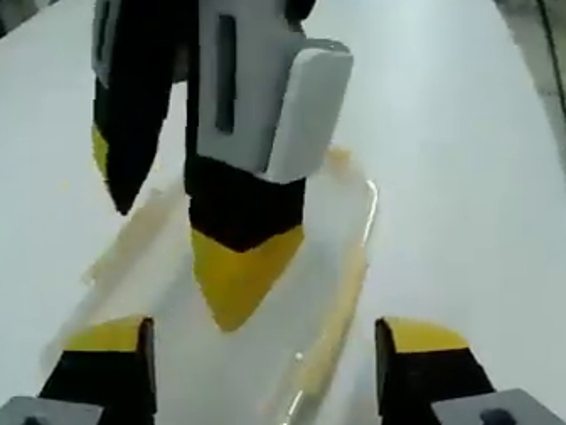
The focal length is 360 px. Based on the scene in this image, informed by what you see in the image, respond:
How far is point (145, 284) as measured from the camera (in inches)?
8.99

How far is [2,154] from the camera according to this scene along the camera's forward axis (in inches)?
13.13

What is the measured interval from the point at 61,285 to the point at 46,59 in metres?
0.496

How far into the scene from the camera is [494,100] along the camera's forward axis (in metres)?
0.320

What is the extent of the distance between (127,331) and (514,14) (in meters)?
3.156

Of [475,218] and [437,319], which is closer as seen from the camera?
[437,319]

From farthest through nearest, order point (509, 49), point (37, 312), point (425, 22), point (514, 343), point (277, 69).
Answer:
point (425, 22)
point (509, 49)
point (37, 312)
point (514, 343)
point (277, 69)

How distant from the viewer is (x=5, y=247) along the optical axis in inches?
9.79

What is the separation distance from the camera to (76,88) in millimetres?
406

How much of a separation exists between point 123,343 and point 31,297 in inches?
7.69

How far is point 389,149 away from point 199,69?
24.1 cm

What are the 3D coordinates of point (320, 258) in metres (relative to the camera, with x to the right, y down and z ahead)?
(0.025, 0.031, 0.234)

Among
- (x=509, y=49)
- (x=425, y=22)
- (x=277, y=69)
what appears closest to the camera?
(x=277, y=69)

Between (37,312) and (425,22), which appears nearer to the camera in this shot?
(37,312)

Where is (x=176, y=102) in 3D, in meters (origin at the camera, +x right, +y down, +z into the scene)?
(-0.115, -0.116, 0.357)

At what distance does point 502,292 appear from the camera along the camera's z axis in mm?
201

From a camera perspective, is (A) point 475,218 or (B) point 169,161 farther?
(B) point 169,161

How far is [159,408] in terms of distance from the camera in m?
0.176

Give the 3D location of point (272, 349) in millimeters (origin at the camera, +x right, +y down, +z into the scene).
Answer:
(-5, 80, 198)

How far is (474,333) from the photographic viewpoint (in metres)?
0.189

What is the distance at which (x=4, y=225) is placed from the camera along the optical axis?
0.264 metres

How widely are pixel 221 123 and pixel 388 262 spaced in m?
0.179

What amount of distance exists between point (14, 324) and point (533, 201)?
1.353 ft
